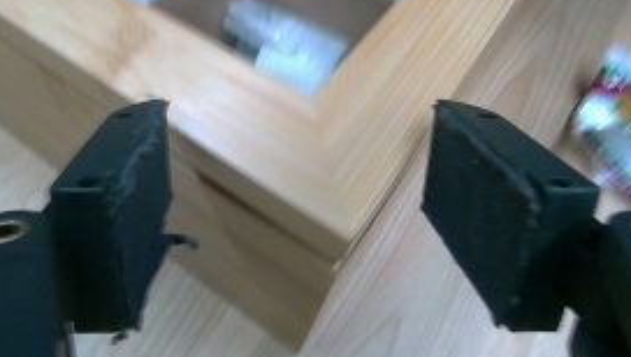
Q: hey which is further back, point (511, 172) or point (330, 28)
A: point (330, 28)
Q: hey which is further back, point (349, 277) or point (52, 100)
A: point (349, 277)
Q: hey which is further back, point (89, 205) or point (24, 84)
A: point (24, 84)
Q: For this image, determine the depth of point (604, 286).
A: roughly 6.8 cm
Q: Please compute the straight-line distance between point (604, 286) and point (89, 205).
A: roughly 6.8 cm
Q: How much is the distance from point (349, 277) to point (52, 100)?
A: roughly 11.3 cm
